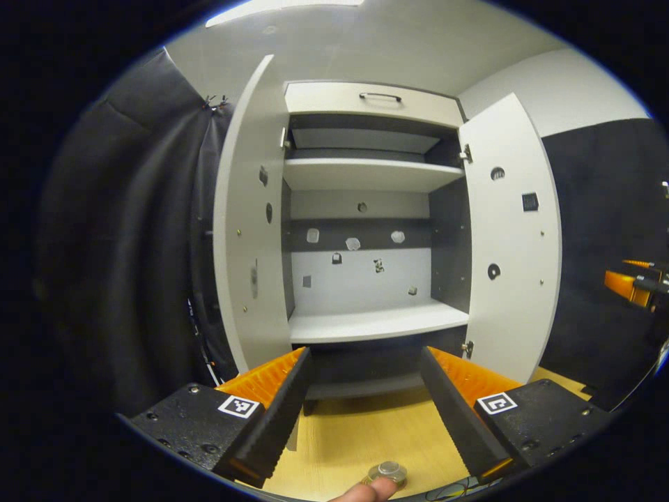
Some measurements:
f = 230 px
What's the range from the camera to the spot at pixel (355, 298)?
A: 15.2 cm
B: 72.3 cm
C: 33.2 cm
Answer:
B
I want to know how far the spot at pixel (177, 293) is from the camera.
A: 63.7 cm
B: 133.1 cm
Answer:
A
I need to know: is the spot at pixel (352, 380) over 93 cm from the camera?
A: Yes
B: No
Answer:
B
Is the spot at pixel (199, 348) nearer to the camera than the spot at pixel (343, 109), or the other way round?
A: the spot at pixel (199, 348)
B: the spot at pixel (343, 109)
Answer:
B
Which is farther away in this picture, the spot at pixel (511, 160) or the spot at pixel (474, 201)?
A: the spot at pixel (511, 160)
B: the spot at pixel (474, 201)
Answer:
B
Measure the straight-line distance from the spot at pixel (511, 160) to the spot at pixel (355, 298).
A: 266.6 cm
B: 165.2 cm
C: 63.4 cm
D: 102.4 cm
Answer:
C
